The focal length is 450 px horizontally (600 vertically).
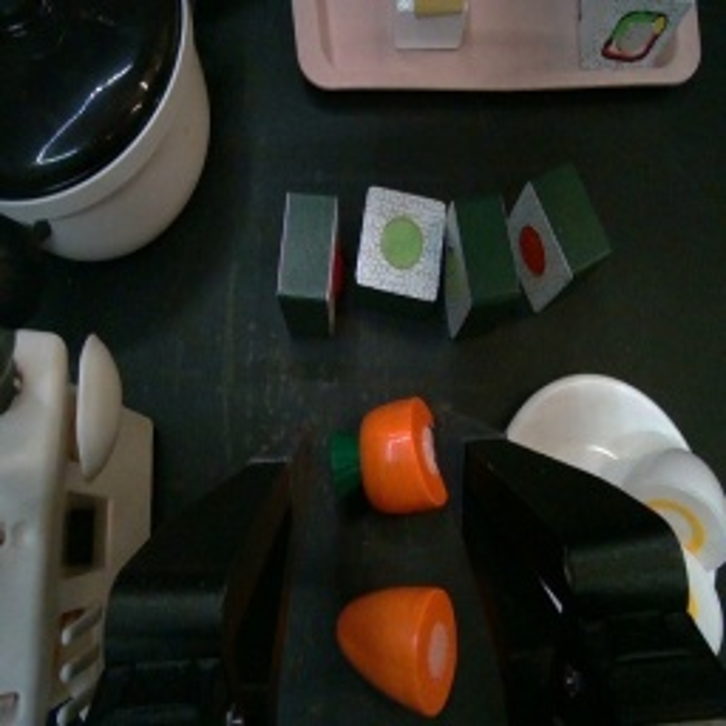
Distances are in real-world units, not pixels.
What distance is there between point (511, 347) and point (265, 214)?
0.14m

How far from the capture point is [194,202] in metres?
0.23

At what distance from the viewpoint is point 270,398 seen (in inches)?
8.52

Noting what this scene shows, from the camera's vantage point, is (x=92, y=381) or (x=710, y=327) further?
(x=710, y=327)

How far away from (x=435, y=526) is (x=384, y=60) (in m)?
0.19

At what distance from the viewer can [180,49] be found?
182 millimetres

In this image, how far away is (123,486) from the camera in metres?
0.17

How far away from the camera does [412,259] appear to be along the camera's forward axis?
0.666 feet

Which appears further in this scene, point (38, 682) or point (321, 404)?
point (321, 404)

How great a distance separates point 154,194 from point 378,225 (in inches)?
3.98

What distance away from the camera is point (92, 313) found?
0.22 metres

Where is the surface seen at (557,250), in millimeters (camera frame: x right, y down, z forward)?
(86, -39, 199)

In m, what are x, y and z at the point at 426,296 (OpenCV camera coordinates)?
(0.028, -0.024, 0.201)

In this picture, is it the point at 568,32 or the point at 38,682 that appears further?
the point at 568,32

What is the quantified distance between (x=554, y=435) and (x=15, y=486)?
0.20 m

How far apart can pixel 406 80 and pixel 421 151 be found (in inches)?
1.14

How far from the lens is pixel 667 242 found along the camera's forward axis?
235 mm

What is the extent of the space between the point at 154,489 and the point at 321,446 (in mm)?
80

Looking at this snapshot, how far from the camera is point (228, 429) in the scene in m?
0.21

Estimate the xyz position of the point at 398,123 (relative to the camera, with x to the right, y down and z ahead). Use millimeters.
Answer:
(19, -100, 243)

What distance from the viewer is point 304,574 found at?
0.666 ft
